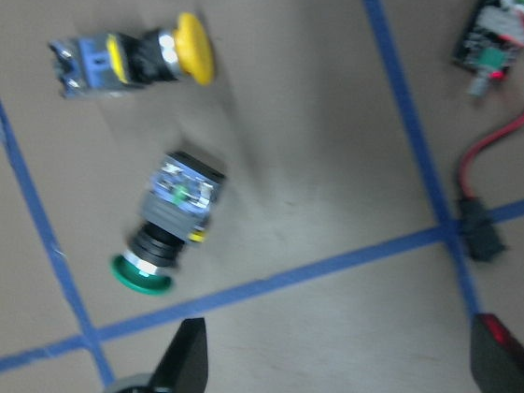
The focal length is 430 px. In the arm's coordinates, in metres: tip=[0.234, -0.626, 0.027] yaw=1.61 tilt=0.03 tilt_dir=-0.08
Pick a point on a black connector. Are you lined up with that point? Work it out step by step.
Black connector: pixel (478, 231)
Going straight down, the gripper lands at: (322, 232)
Error right in the image ~ 0.096 m
Error up in the image ~ 0.002 m
Image right, in the arm's axes = (cos(yaw), sin(yaw)) = (cos(1.61), sin(1.61)) = (-0.039, 0.999)
Image up, in the arm's axes = (-sin(yaw), cos(yaw)) = (-0.999, -0.039)
Move = error right * image right + error up * image up = 0.096 * (-0.039, 0.999) + 0.002 * (-0.999, -0.039) = (-0.006, 0.096) m
Target = tip + move = (0.234, -0.626) + (-0.006, 0.096) = (0.228, -0.530) m
Distance to move = sqrt((-0.006)**2 + 0.096**2) = 0.096 m
Lined up (within 0.02 m)? 0.096 >= 0.02, so no
